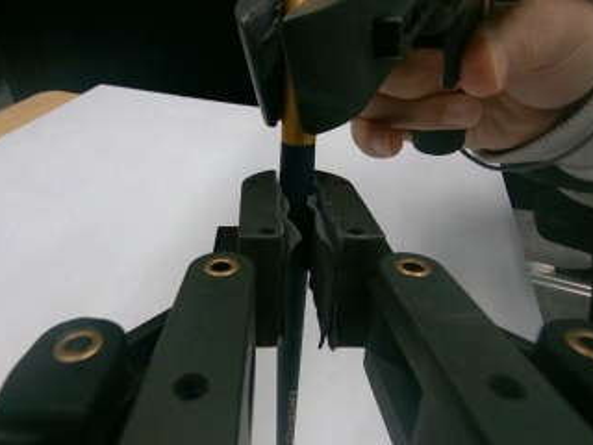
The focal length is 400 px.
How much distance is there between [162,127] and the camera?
0.45 m

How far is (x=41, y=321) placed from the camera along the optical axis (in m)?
0.23

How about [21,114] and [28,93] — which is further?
[28,93]

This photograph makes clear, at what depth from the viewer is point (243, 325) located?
6.1cm

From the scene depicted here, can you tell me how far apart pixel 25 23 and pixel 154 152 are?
1028mm

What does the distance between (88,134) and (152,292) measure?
26.0cm

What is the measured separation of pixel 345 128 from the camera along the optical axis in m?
0.47

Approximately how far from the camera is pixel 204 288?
0.225ft

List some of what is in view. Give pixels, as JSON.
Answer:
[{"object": "dark barrel", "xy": [295, 167]}]

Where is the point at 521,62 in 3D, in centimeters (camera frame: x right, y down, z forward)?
(8.0, -5.8, 15.0)

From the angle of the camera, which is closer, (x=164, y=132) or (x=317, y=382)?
(x=317, y=382)

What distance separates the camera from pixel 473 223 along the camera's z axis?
344mm

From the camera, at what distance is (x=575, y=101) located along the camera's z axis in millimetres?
187

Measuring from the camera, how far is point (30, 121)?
0.47 meters

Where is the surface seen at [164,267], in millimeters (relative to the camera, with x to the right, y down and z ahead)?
(-92, 31, 271)

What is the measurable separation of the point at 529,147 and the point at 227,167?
254 millimetres

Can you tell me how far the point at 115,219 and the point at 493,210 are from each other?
0.32 m

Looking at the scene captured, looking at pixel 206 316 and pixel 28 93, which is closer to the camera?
pixel 206 316
